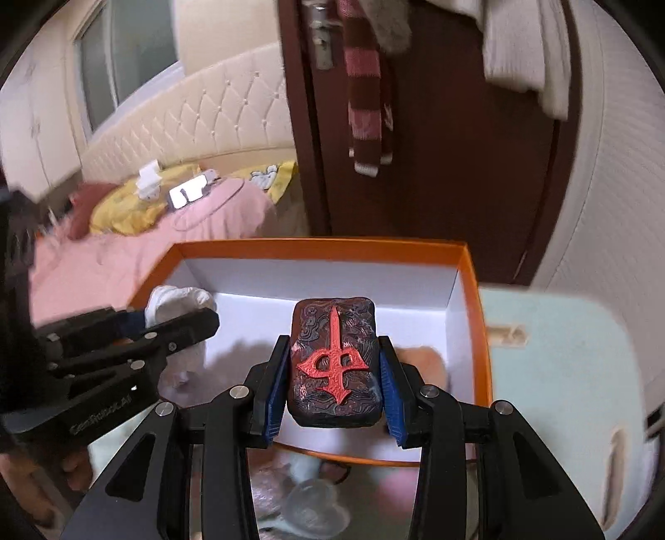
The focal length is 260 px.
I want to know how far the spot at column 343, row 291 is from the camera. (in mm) 194
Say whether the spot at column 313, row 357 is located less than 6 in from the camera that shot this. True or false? True
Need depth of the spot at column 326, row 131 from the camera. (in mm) 632
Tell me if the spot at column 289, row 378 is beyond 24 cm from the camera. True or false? False
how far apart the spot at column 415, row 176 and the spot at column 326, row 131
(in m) 0.277
